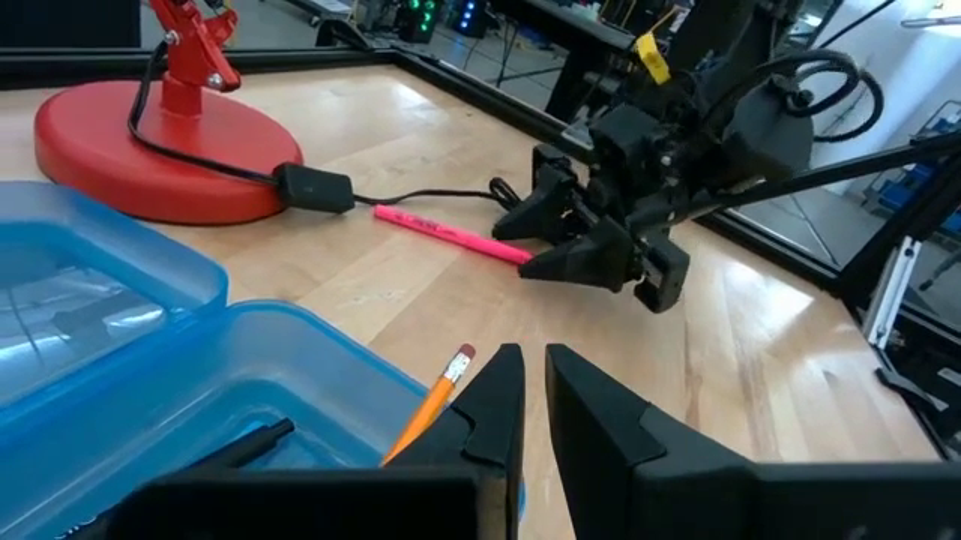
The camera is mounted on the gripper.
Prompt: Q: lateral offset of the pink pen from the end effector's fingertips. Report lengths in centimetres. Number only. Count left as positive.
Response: +3.1

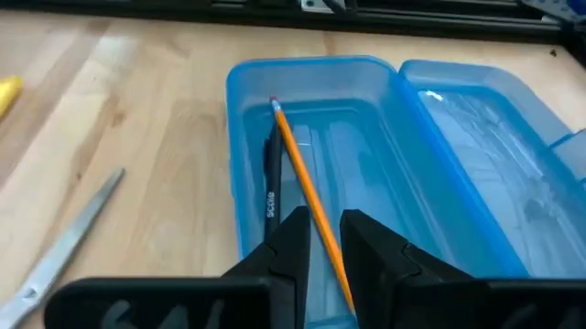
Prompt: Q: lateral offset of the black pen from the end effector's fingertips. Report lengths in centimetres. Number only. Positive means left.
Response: +2.8

